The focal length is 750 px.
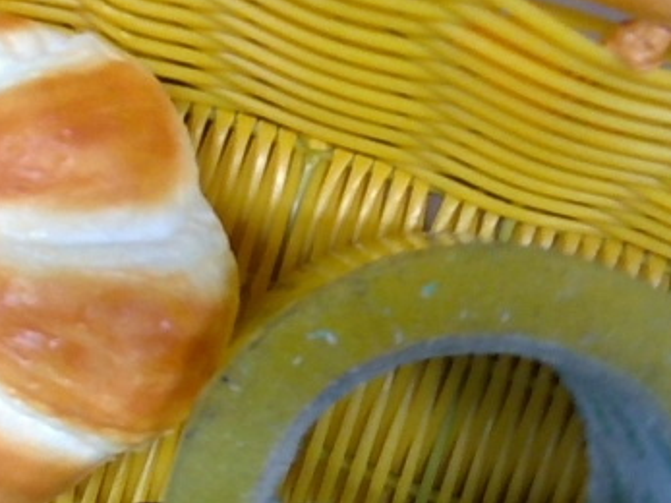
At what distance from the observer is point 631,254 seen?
17.5cm

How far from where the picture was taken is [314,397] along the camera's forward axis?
0.413 ft

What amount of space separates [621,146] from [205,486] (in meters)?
0.10

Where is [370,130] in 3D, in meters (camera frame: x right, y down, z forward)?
(0.007, -0.025, 0.161)

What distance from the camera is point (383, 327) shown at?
0.12 m

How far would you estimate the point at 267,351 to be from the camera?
12.5 centimetres

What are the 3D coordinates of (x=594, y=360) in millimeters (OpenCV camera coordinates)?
(43, 18, 128)

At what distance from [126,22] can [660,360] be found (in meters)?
0.12

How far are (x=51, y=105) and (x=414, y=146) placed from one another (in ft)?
0.24

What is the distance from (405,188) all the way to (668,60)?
2.49 inches

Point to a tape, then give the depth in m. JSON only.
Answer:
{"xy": [236, 494], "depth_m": 0.127}

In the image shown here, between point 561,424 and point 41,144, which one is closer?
point 41,144

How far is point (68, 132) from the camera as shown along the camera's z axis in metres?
0.13

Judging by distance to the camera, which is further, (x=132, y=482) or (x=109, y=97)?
(x=132, y=482)

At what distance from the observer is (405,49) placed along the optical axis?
13.5 cm

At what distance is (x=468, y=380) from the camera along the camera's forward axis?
17.6cm

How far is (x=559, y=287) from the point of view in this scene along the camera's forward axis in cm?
12.6
